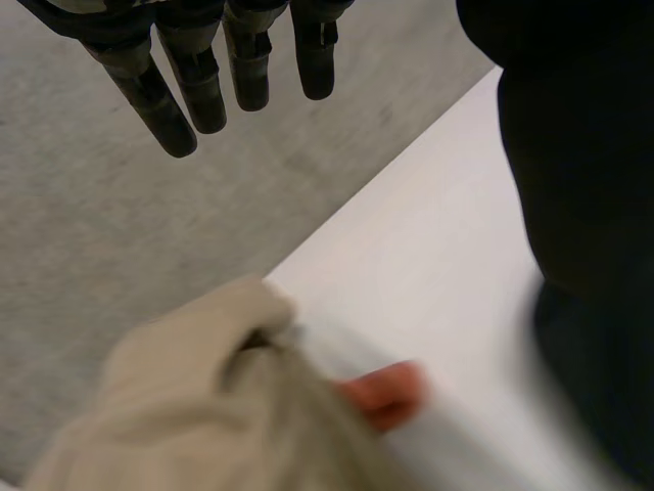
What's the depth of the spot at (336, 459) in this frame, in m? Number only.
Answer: 0.227
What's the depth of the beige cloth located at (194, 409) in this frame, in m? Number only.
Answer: 0.229
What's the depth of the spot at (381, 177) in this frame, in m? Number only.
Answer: 0.689
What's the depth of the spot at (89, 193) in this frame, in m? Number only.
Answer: 0.526
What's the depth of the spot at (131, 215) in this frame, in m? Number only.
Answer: 0.553
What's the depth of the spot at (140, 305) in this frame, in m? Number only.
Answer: 0.580
